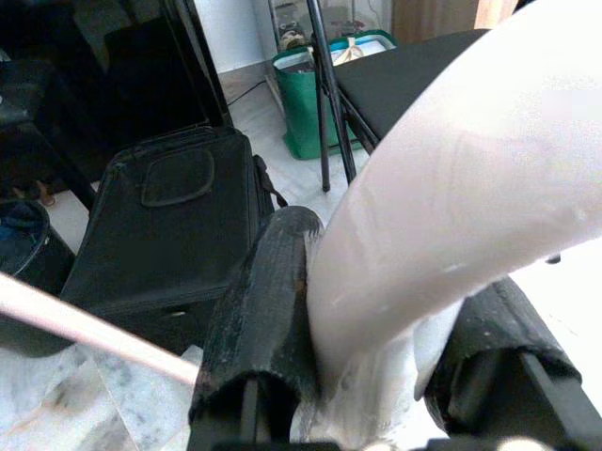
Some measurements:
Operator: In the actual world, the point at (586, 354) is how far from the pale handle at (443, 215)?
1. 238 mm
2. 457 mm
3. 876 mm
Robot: 3
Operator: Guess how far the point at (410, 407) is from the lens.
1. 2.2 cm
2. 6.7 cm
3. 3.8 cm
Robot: 2
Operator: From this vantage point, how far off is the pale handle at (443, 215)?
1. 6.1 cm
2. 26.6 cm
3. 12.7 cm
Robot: 1
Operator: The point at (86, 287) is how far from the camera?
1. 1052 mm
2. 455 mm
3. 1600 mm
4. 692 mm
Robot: 4
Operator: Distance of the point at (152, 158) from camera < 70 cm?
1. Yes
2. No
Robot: 2
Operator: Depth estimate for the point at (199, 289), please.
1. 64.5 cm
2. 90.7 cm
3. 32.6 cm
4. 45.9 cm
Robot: 1
